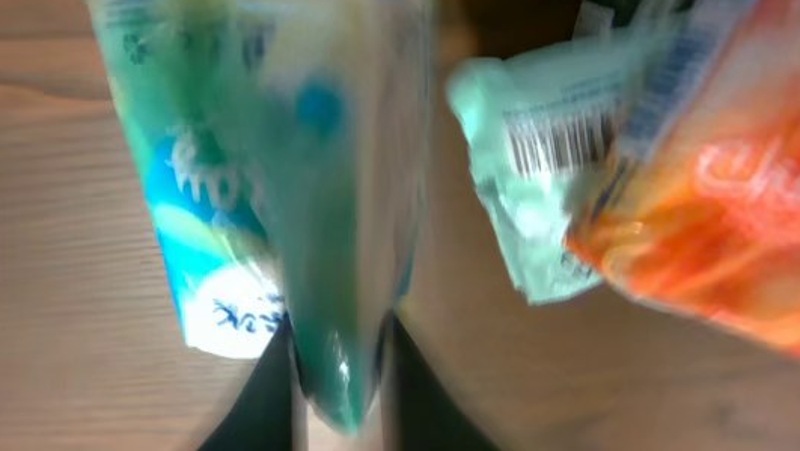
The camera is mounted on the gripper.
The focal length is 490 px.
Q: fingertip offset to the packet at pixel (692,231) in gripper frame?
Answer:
71 millimeters to the right, 22 millimeters up and 11 millimeters forward
